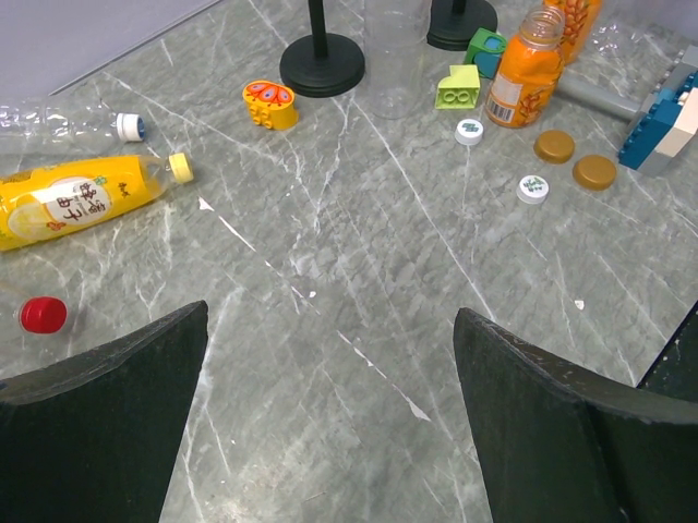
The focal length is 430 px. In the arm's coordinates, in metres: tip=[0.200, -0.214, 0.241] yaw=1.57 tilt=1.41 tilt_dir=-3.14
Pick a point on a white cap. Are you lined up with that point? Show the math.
White cap: pixel (129, 124)
Spot straight below the gripper: (351, 427)
Gap right in the image ≈ -0.254 m
Gap up in the image ≈ 0.319 m
Image right, in the arm's axes = (cos(yaw), sin(yaw)) = (cos(1.57), sin(1.57)) = (0.001, 1.000)
Image up, in the arm's axes = (-sin(yaw), cos(yaw)) = (-1.000, 0.001)
Move = gap right × image right + gap up × image up = -0.254 × (0.001, 1.000) + 0.319 × (-1.000, 0.001) = (-0.319, -0.254) m
Goal = tip + move = (0.200, -0.214) + (-0.319, -0.254) = (-0.119, -0.468) m
Distance to move = √((-0.319)² + (-0.254)²) = 0.408 m
Lined up (within 0.02 m)? 0.408 ≥ 0.02, so no
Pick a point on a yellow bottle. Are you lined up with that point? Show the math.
Yellow bottle: pixel (47, 202)
Spot straight below the gripper: (351, 427)
Gap right in the image ≈ -0.288 m
Gap up in the image ≈ 0.190 m
Image right, in the arm's axes = (cos(yaw), sin(yaw)) = (cos(1.57), sin(1.57)) = (0.001, 1.000)
Image up, in the arm's axes = (-sin(yaw), cos(yaw)) = (-1.000, 0.001)
Move = gap right × image right + gap up × image up = -0.288 × (0.001, 1.000) + 0.190 × (-1.000, 0.001) = (-0.190, -0.288) m
Goal = tip + move = (0.200, -0.214) + (-0.190, -0.288) = (0.010, -0.502) m
Distance to move = √((-0.190)² + (-0.288)²) = 0.345 m
Lined up (within 0.02 m)? 0.345 ≥ 0.02, so no
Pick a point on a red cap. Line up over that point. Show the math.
Red cap: pixel (41, 315)
Spot straight below the gripper: (351, 427)
Gap right in the image ≈ -0.262 m
Gap up in the image ≈ 0.081 m
Image right, in the arm's axes = (cos(yaw), sin(yaw)) = (cos(1.57), sin(1.57)) = (0.001, 1.000)
Image up, in the arm's axes = (-sin(yaw), cos(yaw)) = (-1.000, 0.001)
Move = gap right × image right + gap up × image up = -0.262 × (0.001, 1.000) + 0.081 × (-1.000, 0.001) = (-0.081, -0.262) m
Goal = tip + move = (0.200, -0.214) + (-0.081, -0.262) = (0.119, -0.476) m
Distance to move = √((-0.081)² + (-0.262)²) = 0.274 m
Lined up before the move (within 0.02 m)? 0.274 ≥ 0.02, so no
